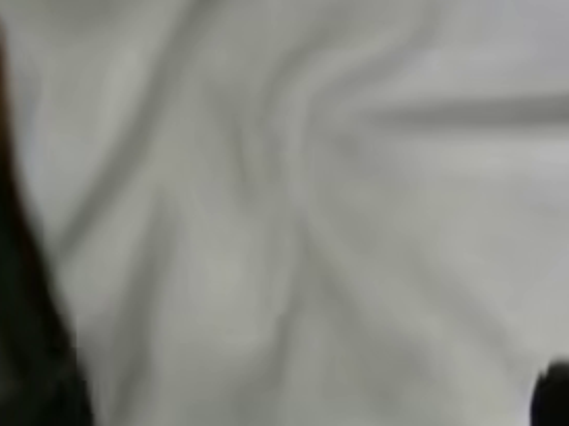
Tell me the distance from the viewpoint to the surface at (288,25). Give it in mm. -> 303 millimetres.
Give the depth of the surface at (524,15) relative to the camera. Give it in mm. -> 295 millimetres.
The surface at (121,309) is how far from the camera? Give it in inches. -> 12.8 inches.
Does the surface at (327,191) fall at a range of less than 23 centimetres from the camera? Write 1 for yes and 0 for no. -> 0
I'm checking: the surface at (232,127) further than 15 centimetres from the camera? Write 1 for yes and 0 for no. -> 1
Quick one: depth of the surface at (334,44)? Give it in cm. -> 30.2 centimetres.
